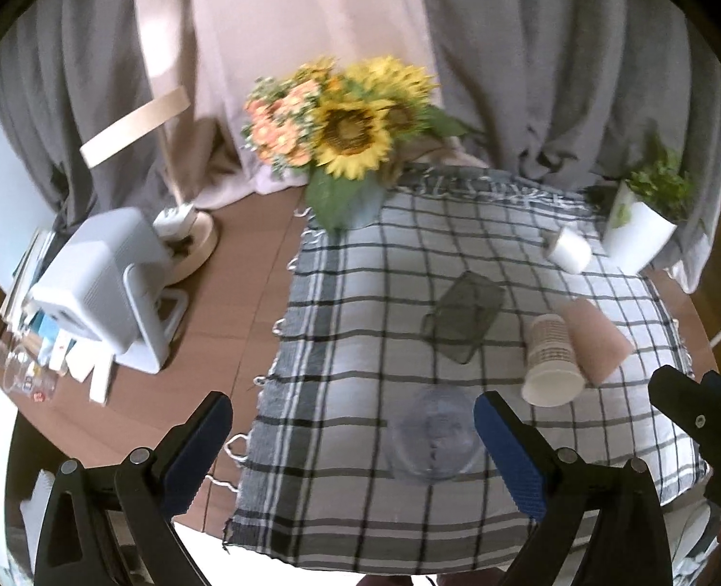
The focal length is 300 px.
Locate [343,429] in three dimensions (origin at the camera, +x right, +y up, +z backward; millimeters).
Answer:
(-17, -140, -282)

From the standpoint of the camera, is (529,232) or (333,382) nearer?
(333,382)

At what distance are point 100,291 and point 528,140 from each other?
0.70 meters

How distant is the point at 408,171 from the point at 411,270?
23.2cm

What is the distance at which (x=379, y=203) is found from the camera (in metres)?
0.47

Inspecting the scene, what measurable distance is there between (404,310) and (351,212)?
7.20 inches

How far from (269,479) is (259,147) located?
0.36m

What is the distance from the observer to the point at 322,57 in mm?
300

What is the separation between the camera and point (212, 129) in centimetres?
49.6

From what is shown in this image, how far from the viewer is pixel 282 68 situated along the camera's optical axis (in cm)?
35.7

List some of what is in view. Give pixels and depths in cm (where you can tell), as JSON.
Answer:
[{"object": "clear cup", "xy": [436, 438]}, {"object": "smoky square tumbler", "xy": [464, 314], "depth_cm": 36.5}, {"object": "cloth", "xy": [366, 296], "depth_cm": 39.1}]

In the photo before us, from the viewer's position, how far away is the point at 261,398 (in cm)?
30.5

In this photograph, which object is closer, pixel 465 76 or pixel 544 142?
pixel 465 76

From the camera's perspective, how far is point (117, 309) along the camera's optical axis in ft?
0.81

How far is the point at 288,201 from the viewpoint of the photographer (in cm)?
56.3

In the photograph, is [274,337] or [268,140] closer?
[268,140]

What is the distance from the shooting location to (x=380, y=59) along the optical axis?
37.1 cm

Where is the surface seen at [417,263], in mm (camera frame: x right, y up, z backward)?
(84, 44, -430)
